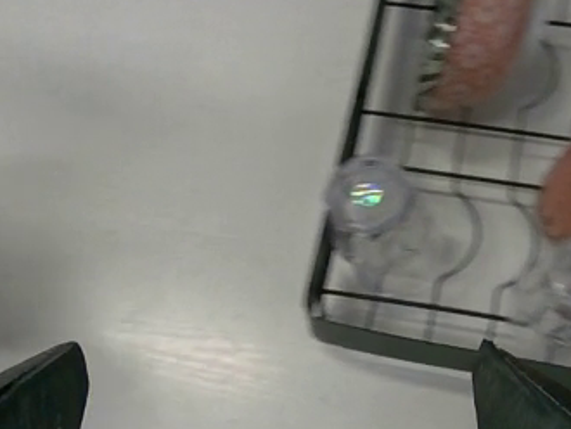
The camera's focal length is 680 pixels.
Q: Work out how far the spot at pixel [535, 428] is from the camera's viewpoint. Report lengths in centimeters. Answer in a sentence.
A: The distance from the camera to the spot at pixel [535, 428] comes out to 10.7 cm.
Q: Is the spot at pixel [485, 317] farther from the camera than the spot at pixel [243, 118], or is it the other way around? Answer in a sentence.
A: Between the spot at pixel [485, 317] and the spot at pixel [243, 118], the object deeper in the scene is the spot at pixel [243, 118].
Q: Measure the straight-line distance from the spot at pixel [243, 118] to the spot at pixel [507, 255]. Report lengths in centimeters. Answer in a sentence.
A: A straight line from the spot at pixel [243, 118] to the spot at pixel [507, 255] would be 20.7 cm long.
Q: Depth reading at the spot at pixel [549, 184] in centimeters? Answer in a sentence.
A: The camera is separated from the spot at pixel [549, 184] by 39.1 cm.
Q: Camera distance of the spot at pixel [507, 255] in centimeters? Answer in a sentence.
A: The spot at pixel [507, 255] has a depth from the camera of 42.0 cm.
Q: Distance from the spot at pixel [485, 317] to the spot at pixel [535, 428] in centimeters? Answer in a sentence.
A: From the spot at pixel [535, 428] to the spot at pixel [485, 317] it is 30.9 cm.
